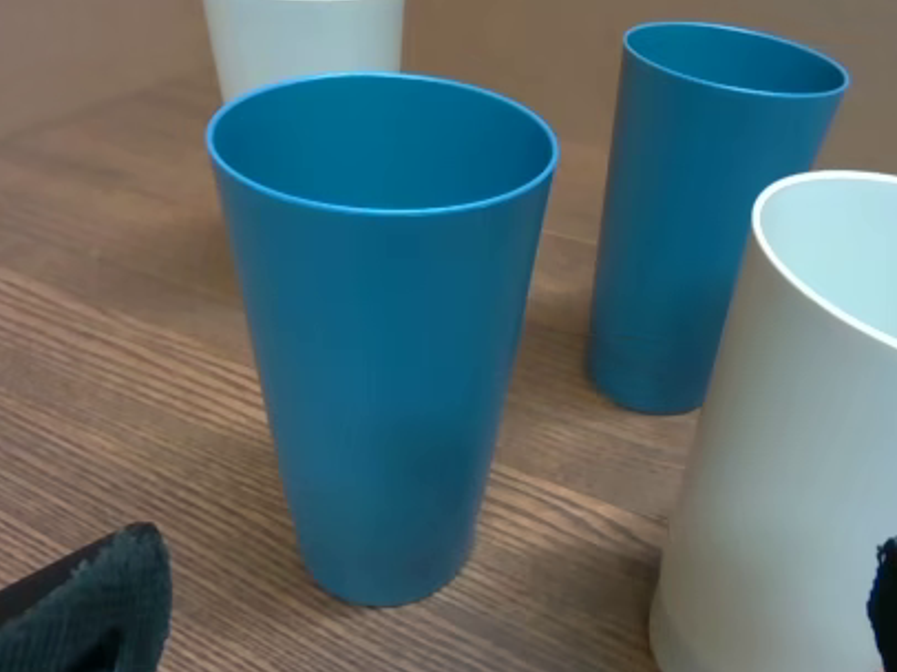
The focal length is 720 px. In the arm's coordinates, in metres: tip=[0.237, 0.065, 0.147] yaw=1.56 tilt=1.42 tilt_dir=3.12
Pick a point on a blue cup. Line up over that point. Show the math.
Blue cup: at (385, 169)
Spot straight below the gripper: below the picture
Error right in the picture ≈ -0.046 m
Error up in the picture ≈ 0.162 m
Picture right, in the arm's axes = (cos(yaw), sin(yaw)) = (cos(1.56), sin(1.56)) = (0.011, 1.000)
Picture up, in the arm's axes = (-sin(yaw), cos(yaw)) = (-1.000, 0.011)
Move = error right × picture right + error up × picture up = -0.046 × (0.011, 1.000) + 0.162 × (-1.000, 0.011) = (-0.163, -0.044) m
Goal = tip + move = (0.237, 0.065) + (-0.163, -0.044) = (0.074, 0.021) m
Distance to move = √((-0.163)² + (-0.044)²) = 0.169 m
Lined up before moving (within 0.02 m)? 0.169 ≥ 0.02, so no
